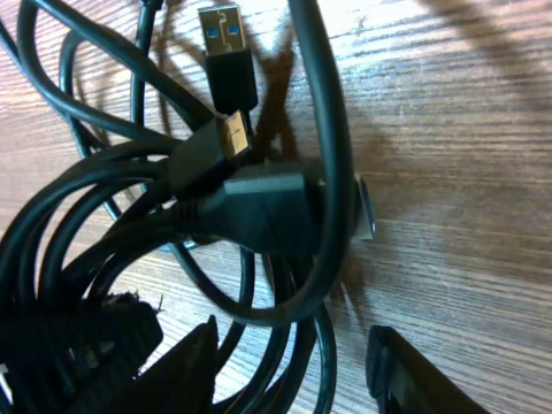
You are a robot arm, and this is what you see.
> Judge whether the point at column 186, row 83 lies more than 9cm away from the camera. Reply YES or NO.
YES
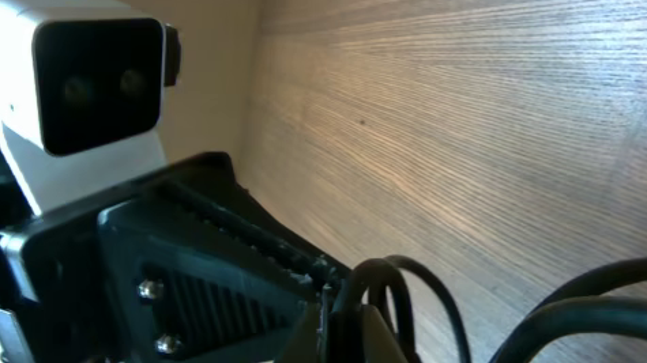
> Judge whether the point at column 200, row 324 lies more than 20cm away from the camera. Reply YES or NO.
NO
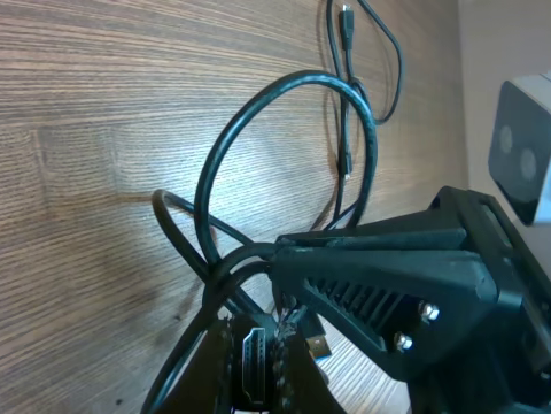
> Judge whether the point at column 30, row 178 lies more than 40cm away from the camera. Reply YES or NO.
NO
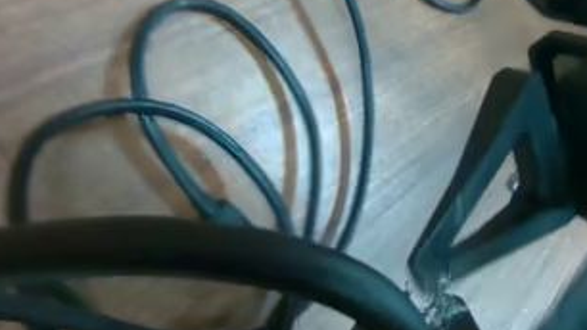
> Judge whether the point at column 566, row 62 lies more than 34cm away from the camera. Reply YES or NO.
NO
